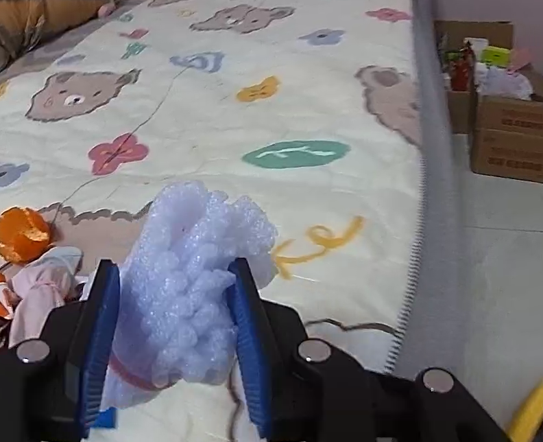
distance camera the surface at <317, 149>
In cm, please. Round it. 43
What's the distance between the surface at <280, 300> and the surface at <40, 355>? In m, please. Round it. 0.23
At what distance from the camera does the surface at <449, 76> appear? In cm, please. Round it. 134
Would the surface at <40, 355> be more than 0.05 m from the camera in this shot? yep
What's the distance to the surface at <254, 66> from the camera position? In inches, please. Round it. 24
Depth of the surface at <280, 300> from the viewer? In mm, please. 300
